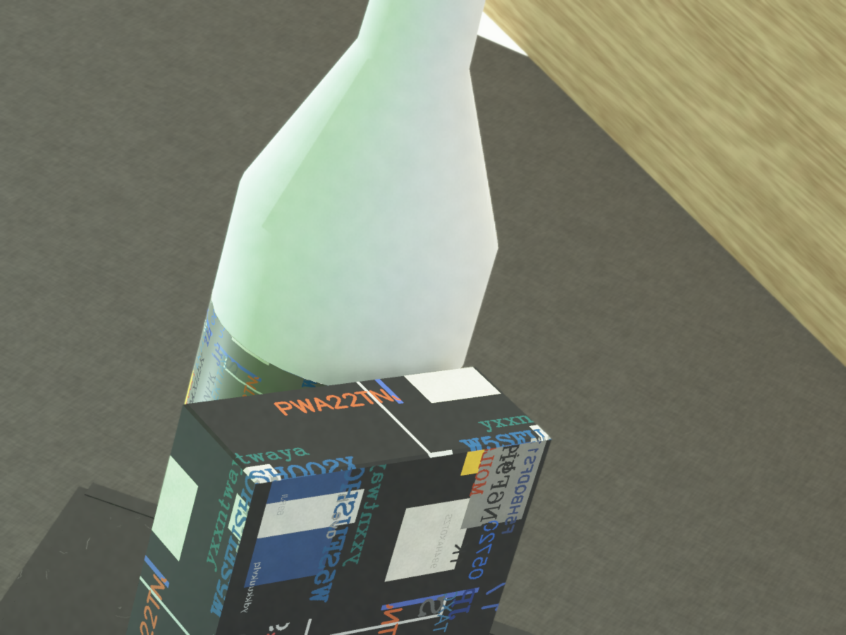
- Depth of the surface at x=34, y=541 from the viewer? (in metres) Tell me briefly.
- Seen from the camera, the surface at x=34, y=541 lies at a depth of 3.70m.
- depth of the surface at x=471, y=541
(in metres) Tell me briefly.
- Relative to the camera, the surface at x=471, y=541 sits at a depth of 0.79m.
- Guess how far the surface at x=64, y=516 is from the lens. (in metres) Tell me briefly.
- The distance between the lens and the surface at x=64, y=516 is 0.99m.
- Find the real distance, not the image one, between the surface at x=177, y=410 and the surface at x=34, y=541. (in metres) Tell me briefly.
- A straight line from the surface at x=177, y=410 to the surface at x=34, y=541 would be 0.43m long.
- Estimate, in the real 3D scene, the distance from the surface at x=521, y=553 to the surface at x=64, y=516. (in metres) Tell me briefly.
- distance from the surface at x=521, y=553 to the surface at x=64, y=516 is roughly 3.00m
- depth from camera for the surface at x=177, y=410
(in metres) Tell me briefly.
- Relative to the camera, the surface at x=177, y=410 sits at a depth of 4.07m.
- At what distance from the camera does the surface at x=744, y=56 appear? (in metres) Tell me briefly.
- Seen from the camera, the surface at x=744, y=56 lies at a depth of 4.93m.
